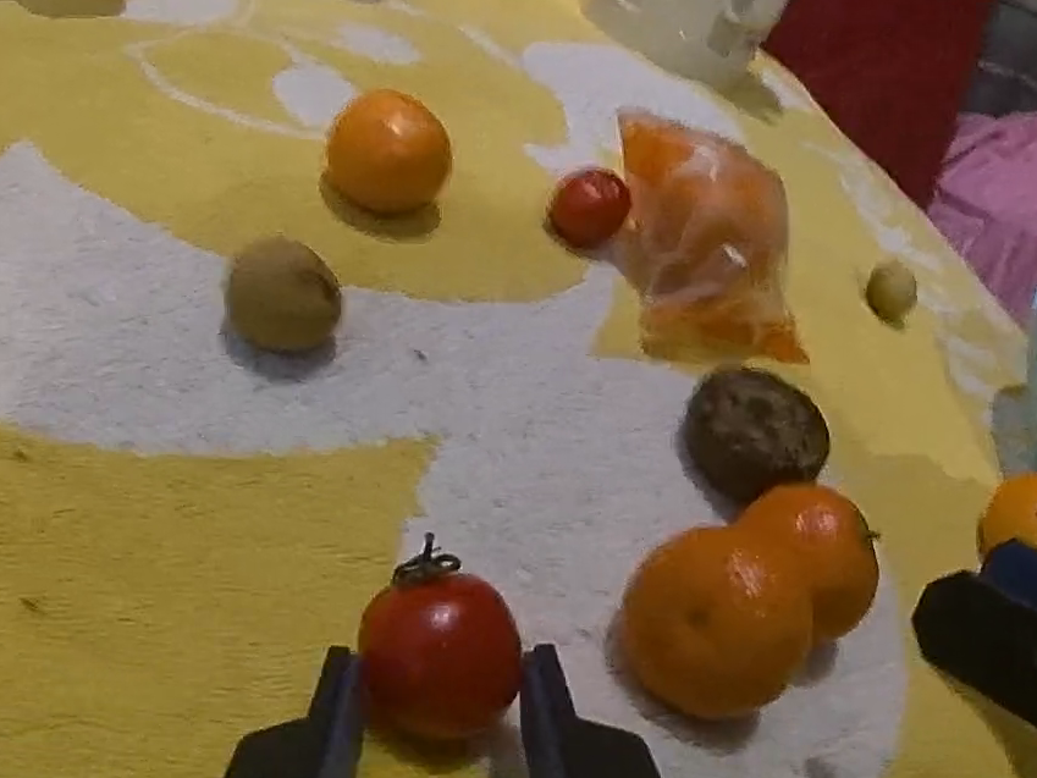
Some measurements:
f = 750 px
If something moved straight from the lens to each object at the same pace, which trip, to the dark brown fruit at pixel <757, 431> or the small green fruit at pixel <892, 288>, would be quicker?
The dark brown fruit
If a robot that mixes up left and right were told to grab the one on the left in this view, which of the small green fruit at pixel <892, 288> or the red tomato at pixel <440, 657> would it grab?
The small green fruit
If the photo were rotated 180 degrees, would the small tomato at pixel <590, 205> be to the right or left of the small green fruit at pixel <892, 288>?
Right
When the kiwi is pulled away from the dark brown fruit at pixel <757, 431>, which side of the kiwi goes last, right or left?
Right
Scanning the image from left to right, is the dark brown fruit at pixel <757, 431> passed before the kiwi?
No
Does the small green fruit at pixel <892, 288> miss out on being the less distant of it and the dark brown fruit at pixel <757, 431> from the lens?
Yes
